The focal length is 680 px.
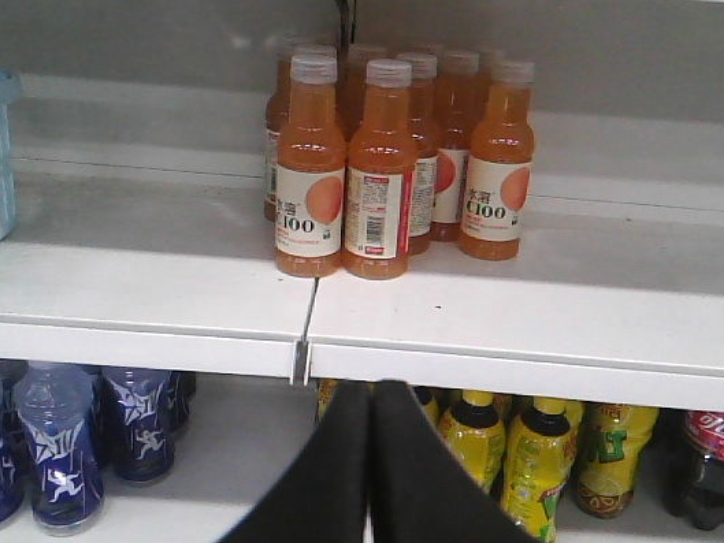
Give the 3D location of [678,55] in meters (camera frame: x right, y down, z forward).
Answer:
(0.354, -0.243, 0.758)

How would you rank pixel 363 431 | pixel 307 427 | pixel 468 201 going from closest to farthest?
pixel 363 431 < pixel 468 201 < pixel 307 427

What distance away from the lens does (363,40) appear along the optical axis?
776mm

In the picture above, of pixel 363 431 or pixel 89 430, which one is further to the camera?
pixel 89 430

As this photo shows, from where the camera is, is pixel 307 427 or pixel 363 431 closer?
pixel 363 431

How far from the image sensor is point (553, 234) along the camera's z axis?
0.771m

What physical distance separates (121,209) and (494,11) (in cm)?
46.8

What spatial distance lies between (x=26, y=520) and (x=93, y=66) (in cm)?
50.8

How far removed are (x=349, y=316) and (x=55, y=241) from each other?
12.28 inches

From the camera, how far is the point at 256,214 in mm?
767

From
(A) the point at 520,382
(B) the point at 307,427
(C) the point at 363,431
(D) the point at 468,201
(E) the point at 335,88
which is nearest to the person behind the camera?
(C) the point at 363,431

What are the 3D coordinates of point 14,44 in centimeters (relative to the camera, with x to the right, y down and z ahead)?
(-39.9, -26.2, 78.5)

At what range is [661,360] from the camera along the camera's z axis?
1.783 ft

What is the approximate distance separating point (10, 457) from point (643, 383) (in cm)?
61.9

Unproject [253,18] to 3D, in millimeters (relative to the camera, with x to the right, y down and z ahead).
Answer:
(-122, -286, 764)

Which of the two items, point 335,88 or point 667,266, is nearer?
point 335,88

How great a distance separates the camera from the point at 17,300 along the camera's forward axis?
1.849 ft

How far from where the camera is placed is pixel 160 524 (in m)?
0.738

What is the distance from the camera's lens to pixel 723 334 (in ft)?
1.934

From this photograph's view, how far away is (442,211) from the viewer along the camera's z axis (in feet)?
2.346

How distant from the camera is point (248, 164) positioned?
2.732 ft

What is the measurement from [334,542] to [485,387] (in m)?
0.491

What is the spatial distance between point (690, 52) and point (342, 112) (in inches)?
16.59
